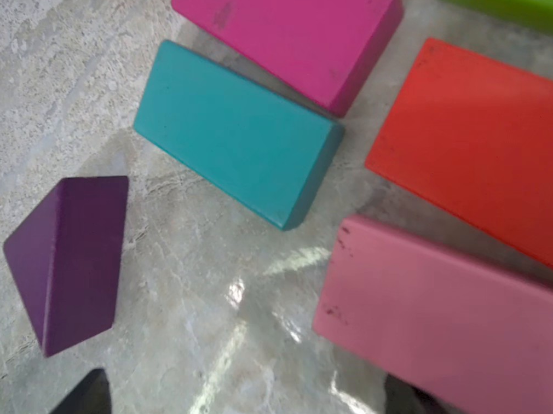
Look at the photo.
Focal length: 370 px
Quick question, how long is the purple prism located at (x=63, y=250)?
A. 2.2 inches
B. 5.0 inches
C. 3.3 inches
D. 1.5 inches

A. 2.2 inches

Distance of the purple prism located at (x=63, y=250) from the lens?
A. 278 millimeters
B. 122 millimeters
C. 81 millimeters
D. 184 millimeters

B. 122 millimeters

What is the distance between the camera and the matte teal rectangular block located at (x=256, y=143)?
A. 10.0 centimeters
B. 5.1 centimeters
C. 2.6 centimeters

A. 10.0 centimeters

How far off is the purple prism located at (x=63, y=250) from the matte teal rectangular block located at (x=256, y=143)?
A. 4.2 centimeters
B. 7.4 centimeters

B. 7.4 centimeters

